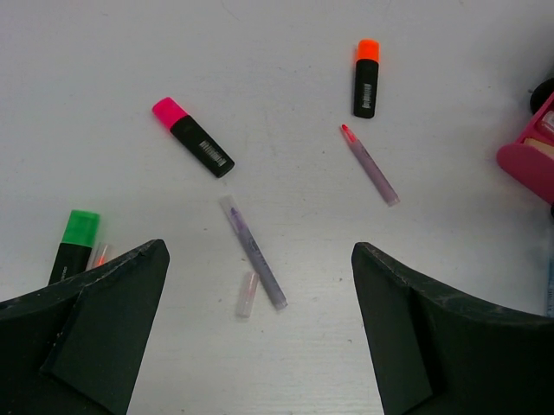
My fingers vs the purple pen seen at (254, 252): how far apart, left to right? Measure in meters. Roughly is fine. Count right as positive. -0.01
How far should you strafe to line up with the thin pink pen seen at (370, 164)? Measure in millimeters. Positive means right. 111
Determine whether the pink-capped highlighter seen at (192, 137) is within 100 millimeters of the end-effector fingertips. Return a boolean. False
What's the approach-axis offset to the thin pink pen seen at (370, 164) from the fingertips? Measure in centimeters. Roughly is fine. 19
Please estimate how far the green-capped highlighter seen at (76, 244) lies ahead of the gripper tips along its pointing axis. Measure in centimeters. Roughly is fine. 8
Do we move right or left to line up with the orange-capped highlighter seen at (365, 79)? right
